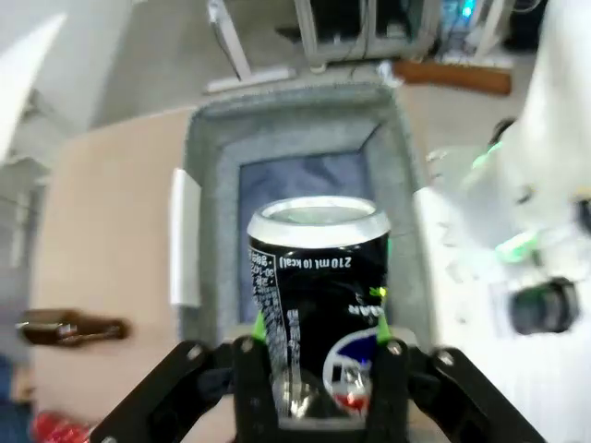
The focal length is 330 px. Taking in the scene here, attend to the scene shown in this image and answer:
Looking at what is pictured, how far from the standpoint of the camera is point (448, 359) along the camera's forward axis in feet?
0.331

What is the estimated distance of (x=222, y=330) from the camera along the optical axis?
12.75 inches

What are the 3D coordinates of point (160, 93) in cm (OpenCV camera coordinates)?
(-77.2, -78.4, 158.6)

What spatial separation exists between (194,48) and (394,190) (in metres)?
1.868

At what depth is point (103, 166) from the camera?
1.389 ft

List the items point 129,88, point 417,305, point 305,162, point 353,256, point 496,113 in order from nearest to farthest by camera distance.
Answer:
point 353,256 → point 417,305 → point 305,162 → point 496,113 → point 129,88

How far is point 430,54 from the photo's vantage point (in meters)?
1.345

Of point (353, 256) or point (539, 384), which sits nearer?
point (353, 256)

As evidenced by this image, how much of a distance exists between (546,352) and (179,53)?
2.109 metres

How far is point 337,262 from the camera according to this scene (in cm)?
10.4

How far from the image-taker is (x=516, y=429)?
2.67 inches

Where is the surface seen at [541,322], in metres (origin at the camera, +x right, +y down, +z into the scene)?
(0.345, 0.122, 0.384)

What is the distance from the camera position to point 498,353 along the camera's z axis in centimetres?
43.2

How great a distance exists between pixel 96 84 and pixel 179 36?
0.599 metres

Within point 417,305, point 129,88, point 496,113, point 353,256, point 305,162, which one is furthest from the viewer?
point 129,88

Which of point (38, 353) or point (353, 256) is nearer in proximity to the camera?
point (353, 256)

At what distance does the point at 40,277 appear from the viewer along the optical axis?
37.3 centimetres

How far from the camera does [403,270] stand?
29.1cm

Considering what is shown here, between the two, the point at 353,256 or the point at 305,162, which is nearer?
the point at 353,256

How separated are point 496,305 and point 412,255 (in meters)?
0.279

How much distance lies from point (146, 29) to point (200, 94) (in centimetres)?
100.1

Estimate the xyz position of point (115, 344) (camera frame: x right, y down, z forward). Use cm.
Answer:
(-21.8, 12.5, 33.5)

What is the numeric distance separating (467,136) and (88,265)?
4.421ft
